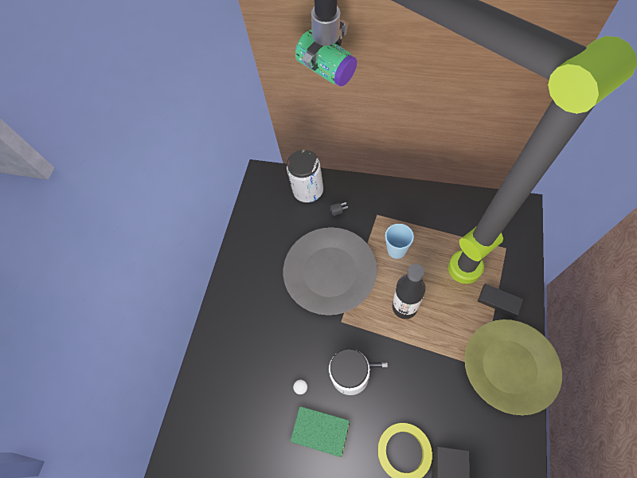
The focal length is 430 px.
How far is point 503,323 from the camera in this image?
3.147 ft

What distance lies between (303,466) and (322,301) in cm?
35.5

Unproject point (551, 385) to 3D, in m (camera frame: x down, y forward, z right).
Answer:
(0.308, 0.898, 0.490)

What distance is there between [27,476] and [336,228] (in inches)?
53.89

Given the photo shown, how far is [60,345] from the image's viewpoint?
1700 millimetres

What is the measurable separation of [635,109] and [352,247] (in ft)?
5.660

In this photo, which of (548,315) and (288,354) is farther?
(548,315)

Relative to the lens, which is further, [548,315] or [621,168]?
[621,168]

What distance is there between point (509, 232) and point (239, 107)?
155.3cm

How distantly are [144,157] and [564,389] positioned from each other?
1989mm

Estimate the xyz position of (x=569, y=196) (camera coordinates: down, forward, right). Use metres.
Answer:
(-0.178, 1.786, 1.052)

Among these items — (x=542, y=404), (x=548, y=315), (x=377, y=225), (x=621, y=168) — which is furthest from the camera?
(x=621, y=168)

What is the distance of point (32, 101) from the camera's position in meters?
2.324

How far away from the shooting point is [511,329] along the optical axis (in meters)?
0.957

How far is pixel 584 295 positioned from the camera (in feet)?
4.316

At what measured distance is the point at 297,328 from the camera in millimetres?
1016

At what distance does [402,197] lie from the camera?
1.146 meters

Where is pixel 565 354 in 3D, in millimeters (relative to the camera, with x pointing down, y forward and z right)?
(373, 1381, 800)

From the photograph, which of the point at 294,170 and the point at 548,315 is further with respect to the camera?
the point at 548,315

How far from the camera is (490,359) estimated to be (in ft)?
3.092

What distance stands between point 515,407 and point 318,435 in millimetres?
414

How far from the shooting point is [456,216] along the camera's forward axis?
1.108 metres

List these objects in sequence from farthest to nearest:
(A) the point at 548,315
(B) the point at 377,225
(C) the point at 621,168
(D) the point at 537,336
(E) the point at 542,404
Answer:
(C) the point at 621,168, (A) the point at 548,315, (B) the point at 377,225, (D) the point at 537,336, (E) the point at 542,404
